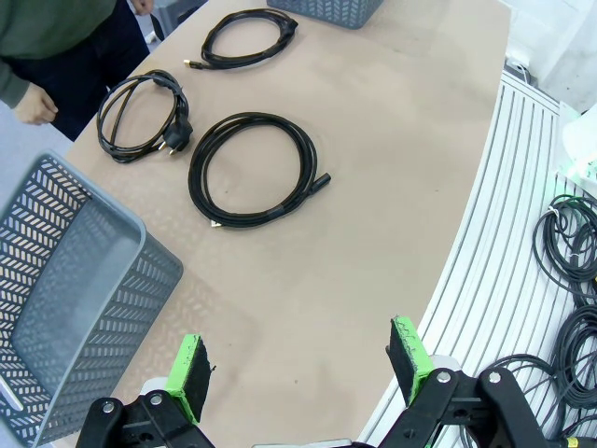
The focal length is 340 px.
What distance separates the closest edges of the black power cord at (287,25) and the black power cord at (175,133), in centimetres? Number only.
3.5
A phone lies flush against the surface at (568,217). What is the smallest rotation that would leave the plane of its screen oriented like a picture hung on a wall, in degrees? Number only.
85
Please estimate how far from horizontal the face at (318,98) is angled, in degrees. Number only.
0
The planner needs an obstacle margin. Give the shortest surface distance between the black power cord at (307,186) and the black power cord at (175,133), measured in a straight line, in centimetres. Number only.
1.2
